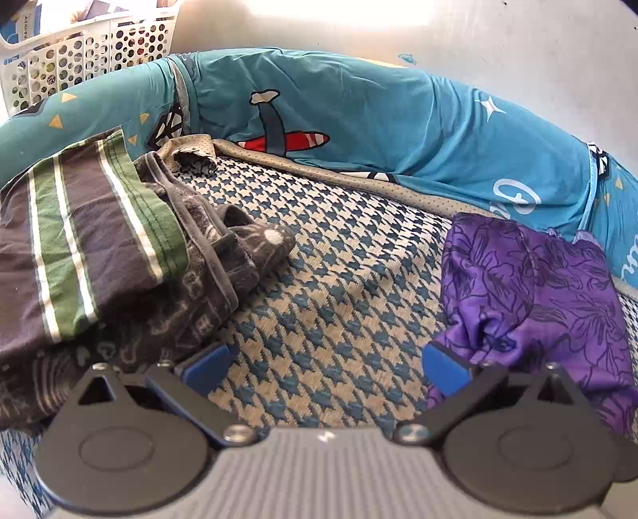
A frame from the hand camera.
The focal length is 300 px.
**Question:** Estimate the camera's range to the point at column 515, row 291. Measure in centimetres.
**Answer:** 21.4

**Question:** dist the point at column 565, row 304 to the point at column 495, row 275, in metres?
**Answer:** 0.095

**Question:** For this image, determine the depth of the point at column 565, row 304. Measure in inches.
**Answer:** 8.7

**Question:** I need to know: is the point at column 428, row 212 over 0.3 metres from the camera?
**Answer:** Yes

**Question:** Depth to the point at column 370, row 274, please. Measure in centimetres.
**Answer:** 27.0

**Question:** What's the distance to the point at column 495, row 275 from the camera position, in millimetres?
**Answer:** 224

